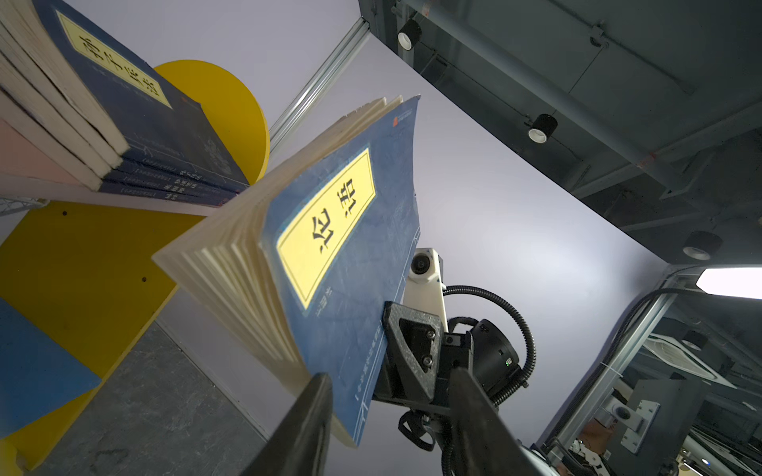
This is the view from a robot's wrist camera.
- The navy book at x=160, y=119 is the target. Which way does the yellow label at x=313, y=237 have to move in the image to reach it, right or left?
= left
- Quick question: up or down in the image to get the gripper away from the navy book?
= down
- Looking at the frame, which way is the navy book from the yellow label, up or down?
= up
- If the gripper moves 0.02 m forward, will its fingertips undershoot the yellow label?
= yep
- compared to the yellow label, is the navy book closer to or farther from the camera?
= farther
